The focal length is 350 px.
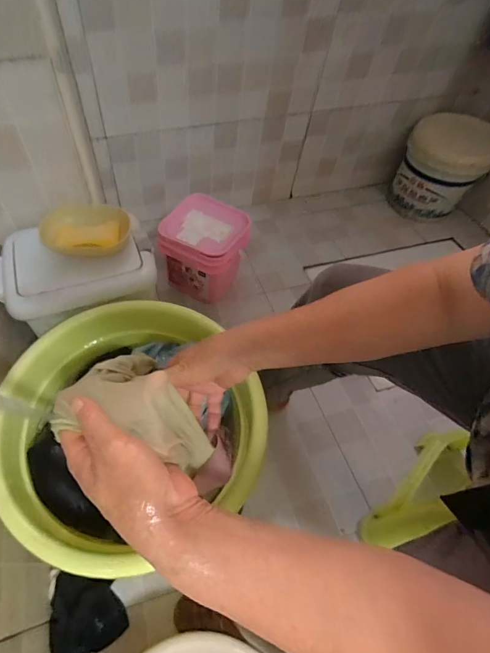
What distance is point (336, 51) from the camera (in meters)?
0.885

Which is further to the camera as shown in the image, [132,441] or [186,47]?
[186,47]

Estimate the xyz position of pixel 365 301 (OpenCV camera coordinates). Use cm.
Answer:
(11.3, -2.6, 36.3)

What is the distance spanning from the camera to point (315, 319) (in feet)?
1.237

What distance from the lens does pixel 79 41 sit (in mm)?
737

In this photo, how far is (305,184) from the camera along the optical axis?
1.211m

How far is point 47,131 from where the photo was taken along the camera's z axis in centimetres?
50.1

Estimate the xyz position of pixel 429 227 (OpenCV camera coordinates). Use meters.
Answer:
(0.580, -0.327, 1.219)

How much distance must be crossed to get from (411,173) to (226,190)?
0.567 m

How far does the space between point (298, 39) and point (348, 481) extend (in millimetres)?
1029

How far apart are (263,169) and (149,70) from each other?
43.3 centimetres

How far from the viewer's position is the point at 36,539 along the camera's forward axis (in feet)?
1.168

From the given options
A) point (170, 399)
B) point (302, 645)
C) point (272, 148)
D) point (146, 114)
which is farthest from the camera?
point (272, 148)

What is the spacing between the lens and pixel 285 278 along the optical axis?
1.048 metres

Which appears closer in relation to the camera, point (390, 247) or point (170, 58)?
point (170, 58)

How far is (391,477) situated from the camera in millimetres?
751

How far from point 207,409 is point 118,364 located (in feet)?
0.391

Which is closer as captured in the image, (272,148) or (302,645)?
(302,645)

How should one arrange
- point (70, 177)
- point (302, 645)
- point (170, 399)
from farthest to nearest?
point (70, 177), point (170, 399), point (302, 645)

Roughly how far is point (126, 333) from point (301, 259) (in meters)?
0.673

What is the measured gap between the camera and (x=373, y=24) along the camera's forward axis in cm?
85.6

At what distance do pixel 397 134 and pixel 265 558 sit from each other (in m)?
1.309

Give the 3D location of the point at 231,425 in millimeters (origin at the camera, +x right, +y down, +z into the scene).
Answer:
(-29, 159, 576)
